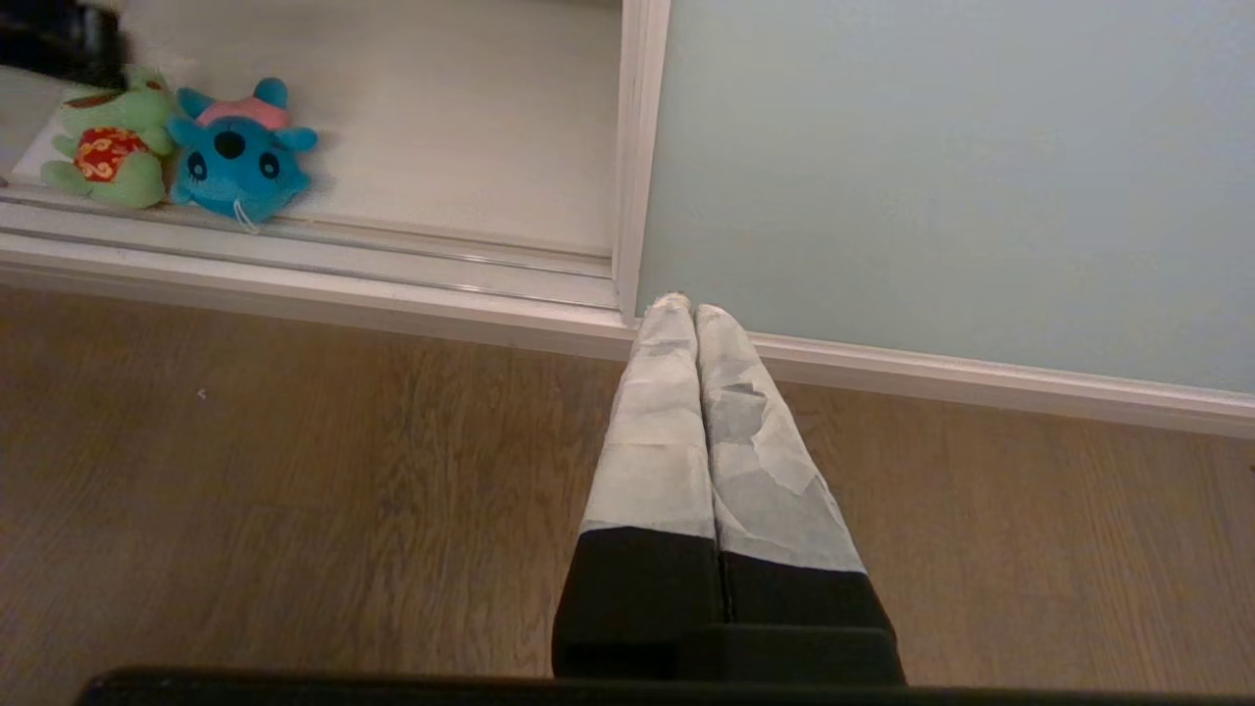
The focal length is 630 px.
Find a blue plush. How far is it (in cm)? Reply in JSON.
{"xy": [241, 177], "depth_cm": 68.5}
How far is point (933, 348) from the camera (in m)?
0.737
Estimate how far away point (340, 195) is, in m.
0.774
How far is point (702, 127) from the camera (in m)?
0.462
